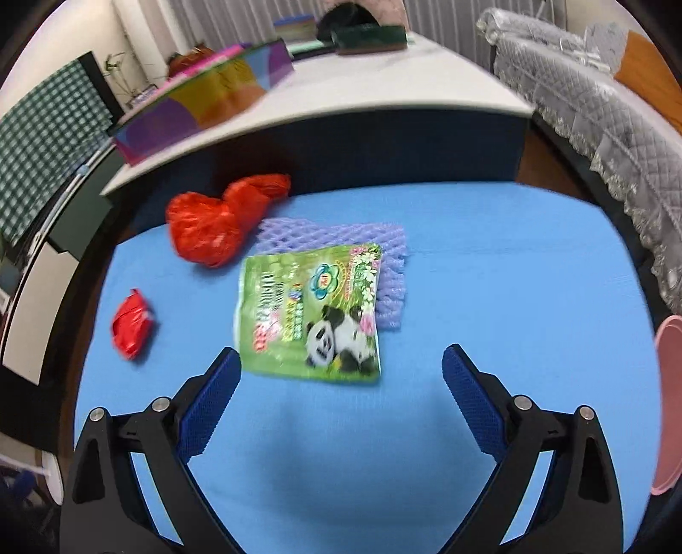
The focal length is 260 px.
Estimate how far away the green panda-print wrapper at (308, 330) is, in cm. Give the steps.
Actual span ≈ 9.7 cm
Edge pixels: (307, 378), (310, 249)
Apparent span = √((310 - 307)² + (378 - 249)²) = 129 px
Depth = focal length · actual span / apparent span = 260 · 9.7 / 129 = 19.6 cm
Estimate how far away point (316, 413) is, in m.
0.161
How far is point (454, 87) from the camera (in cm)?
18.9
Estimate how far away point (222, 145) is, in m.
0.222
